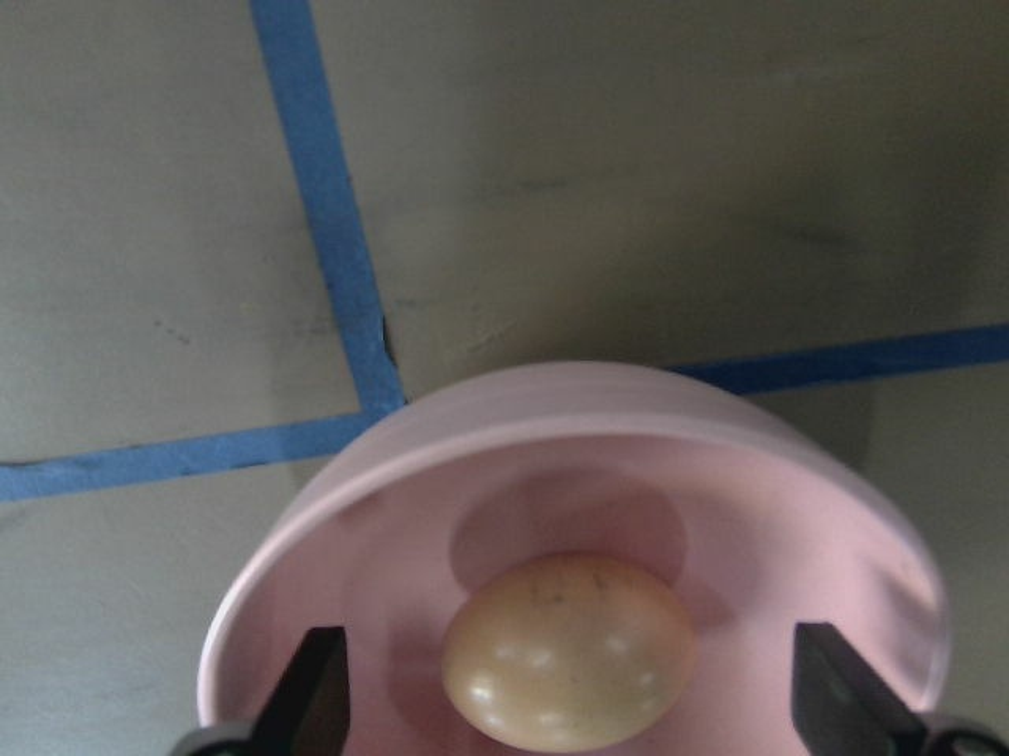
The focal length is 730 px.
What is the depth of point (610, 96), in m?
0.134
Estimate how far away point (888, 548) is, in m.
0.124
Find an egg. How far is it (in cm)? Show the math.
Position in the image: (569, 654)
Edges: (443, 652), (694, 652)
Size in pixels = 694 - 443 = 251 px
True size ≈ 5.6 cm
Distance from the camera = focal length * true size / size in pixels = 730 * 5.6 / 251 = 16.3 cm
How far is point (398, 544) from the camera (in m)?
0.161
